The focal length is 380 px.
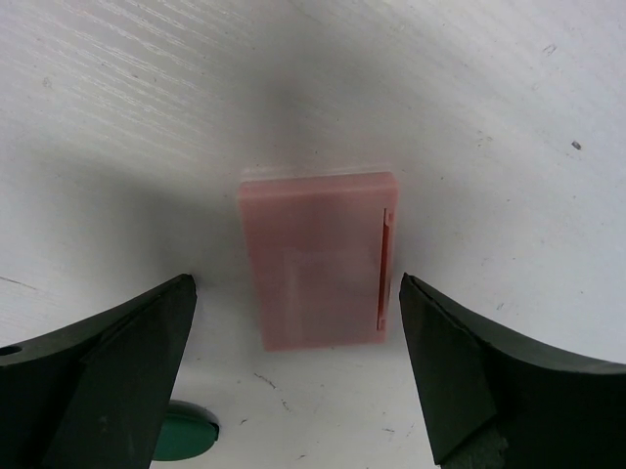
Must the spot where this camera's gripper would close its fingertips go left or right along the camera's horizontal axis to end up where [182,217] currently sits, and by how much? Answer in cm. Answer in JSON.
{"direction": "left", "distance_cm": 3.9}

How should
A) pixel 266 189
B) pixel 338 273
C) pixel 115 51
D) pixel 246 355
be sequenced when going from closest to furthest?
pixel 115 51, pixel 266 189, pixel 338 273, pixel 246 355

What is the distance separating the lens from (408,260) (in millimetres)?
150

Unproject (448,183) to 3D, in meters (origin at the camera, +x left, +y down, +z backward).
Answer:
(-0.047, -0.020, -0.133)

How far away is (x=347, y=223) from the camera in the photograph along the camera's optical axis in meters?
0.134

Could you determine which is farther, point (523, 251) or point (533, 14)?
point (523, 251)

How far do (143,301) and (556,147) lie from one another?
14.1 centimetres

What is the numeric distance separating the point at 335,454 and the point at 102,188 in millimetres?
201

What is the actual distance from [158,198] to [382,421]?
0.172 meters

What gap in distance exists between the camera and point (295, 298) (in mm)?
154

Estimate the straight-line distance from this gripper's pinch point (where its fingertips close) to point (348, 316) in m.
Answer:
0.029

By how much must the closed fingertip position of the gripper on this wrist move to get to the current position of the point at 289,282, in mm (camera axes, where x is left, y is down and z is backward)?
(3, 0, 1)

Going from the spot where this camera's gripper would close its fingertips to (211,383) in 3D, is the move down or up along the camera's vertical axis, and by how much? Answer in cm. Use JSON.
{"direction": "down", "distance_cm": 5.3}

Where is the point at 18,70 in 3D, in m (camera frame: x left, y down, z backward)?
(0.081, -0.046, -0.104)

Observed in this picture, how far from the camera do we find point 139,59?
104 mm

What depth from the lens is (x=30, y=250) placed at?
0.446 ft

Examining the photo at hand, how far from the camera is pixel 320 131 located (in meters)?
0.119

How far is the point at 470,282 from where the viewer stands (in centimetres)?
16.0

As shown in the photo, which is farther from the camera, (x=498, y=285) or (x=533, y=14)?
(x=498, y=285)

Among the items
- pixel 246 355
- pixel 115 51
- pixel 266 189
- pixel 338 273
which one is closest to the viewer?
pixel 115 51

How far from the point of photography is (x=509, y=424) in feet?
0.224

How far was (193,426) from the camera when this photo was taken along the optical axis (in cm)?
19.6

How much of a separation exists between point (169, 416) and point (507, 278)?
0.174 meters

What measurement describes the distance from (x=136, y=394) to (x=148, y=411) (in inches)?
0.41

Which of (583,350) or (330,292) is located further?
(583,350)

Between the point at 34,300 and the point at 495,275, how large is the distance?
186 millimetres

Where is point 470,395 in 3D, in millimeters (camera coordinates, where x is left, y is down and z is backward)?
(-35, 34, -84)
